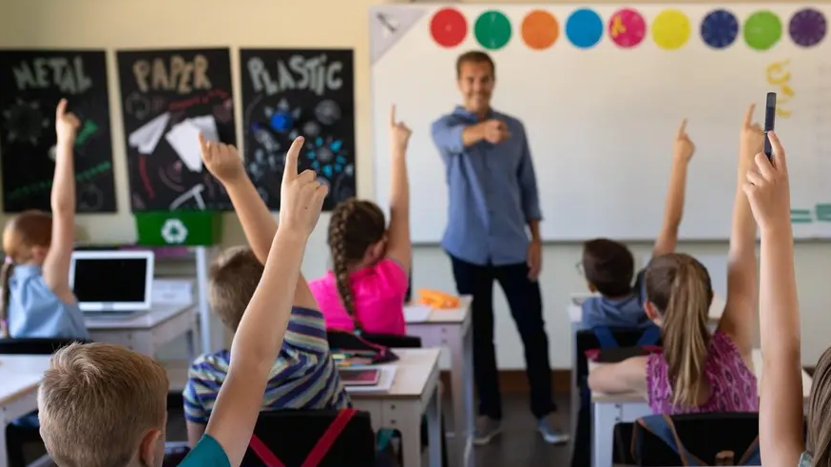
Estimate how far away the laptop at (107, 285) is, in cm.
439.8
